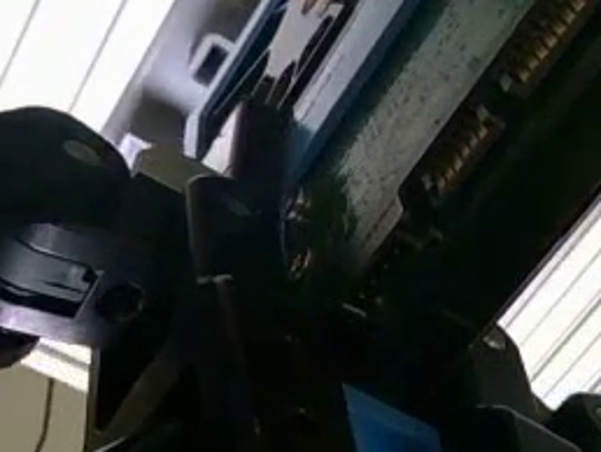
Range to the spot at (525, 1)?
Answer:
approximately 4.1 in
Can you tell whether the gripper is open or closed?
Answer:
No, it's too dark to tell
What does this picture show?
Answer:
A tilted, dim close-up of dark mechanical parts next to a blue-edged piece of equipment with rows of metallic contacts, against bright striped panels.
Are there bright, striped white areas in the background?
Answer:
Yes
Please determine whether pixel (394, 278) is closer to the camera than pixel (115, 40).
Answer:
yep
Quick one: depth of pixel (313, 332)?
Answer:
approximately 3.9 in
